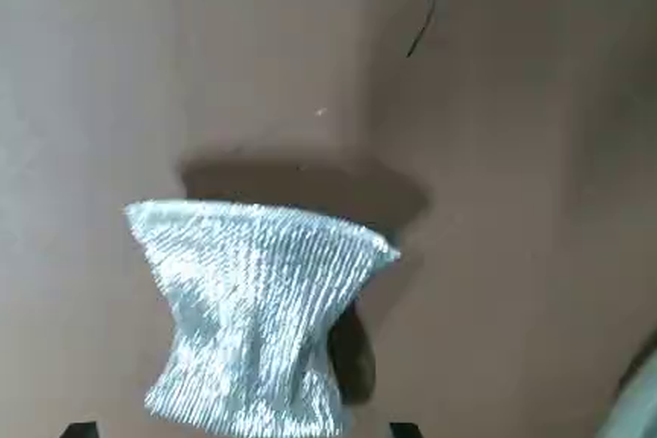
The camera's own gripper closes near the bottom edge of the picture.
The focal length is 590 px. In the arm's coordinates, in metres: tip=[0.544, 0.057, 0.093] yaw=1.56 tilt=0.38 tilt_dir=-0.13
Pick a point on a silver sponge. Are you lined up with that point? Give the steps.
Silver sponge: pixel (256, 280)
Spot straight below the gripper: (265, 295)
Gap right in the picture ≈ -0.003 m
Gap up in the picture ≈ 0.007 m
Picture right, in the arm's axes = (cos(yaw), sin(yaw)) = (cos(1.56), sin(1.56)) = (0.011, 1.000)
Picture up, in the arm's axes = (-sin(yaw), cos(yaw)) = (-1.000, 0.011)
Move = gap right · picture right + gap up · picture up = -0.003 · (0.011, 1.000) + 0.007 · (-1.000, 0.011) = (-0.007, -0.003) m
Target = tip + move = (0.544, 0.057) + (-0.007, -0.003) = (0.537, 0.054) m
Distance to move = √((-0.007)² + (-0.003)²) = 0.008 m
Lined up (within 0.02 m)? 0.008 < 0.02, so yes
